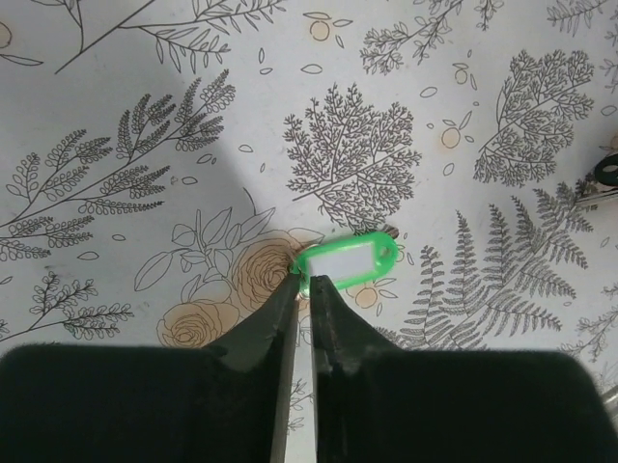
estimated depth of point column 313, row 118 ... 150 mm.
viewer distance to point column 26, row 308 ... 141 mm.
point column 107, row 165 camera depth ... 136 mm.
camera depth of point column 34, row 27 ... 121 mm.
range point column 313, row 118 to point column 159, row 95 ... 58 mm.
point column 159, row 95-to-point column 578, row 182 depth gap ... 55 mm.
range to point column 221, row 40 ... 135 mm.
